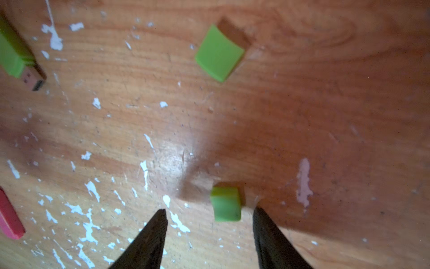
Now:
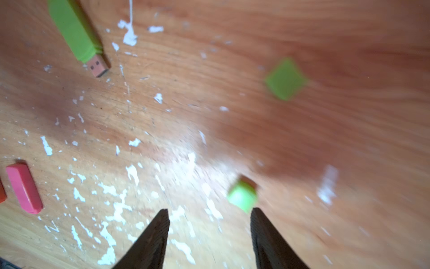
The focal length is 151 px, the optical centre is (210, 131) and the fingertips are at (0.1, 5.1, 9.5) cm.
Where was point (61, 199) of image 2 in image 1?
[38, 222]
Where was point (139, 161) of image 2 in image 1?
[95, 176]
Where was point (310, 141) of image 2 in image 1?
[272, 129]
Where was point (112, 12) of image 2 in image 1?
[34, 17]
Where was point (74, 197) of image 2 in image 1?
[47, 219]
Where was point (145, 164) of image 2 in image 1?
[101, 178]
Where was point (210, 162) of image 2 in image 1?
[163, 168]
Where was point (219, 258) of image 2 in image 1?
out of view
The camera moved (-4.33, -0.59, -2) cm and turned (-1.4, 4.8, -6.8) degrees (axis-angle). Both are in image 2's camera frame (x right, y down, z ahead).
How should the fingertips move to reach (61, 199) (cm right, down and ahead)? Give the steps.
Match in image 1: (38, 222)
Lens distortion: small
With the camera's turn undone = (38, 222) rotated by (1.4, -4.8, 6.8) degrees = (-2, 203)
Disparity in x = -2 - 61 = -63 px
Pixels from centre = -2 - 210 = -212 px
Depth = (focal length * move right - pixels from centre * move ahead) / disparity = (151 * (-4.33) - (-212) * (-2)) / (-63) = (-653.83 - 424) / (-63) = -1077.83 / (-63) = 17.1 cm
Right of the camera: about -17.0 cm
Down from the camera: about 7.2 cm
Offset = (right, down, depth) - fingertips = (-17.0, 7.2, 17.1) - (0.1, 5.1, 9.5) = (-17.1, 2.1, 7.6) cm
Between the fingers? no
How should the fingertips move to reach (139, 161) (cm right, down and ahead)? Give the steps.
Match in image 1: (95, 176)
Lens distortion: small
With the camera's turn undone = (95, 176) rotated by (1.4, -4.8, 6.8) degrees = (70, 160)
Disparity in x = 70 - 139 = -69 px
Pixels from centre = 70 - 210 = -140 px
Depth = (focal length * move right - pixels from centre * move ahead) / disparity = (151 * (-4.33) - (-140) * (-2)) / (-69) = (-653.83 - 280) / (-69) = -933.83 / (-69) = 13.5 cm
Right of the camera: about -6.4 cm
Down from the camera: about 2.5 cm
Offset = (right, down, depth) - fingertips = (-6.4, 2.5, 13.5) - (0.1, 5.1, 9.5) = (-6.5, -2.6, 4.0) cm
Between the fingers? no
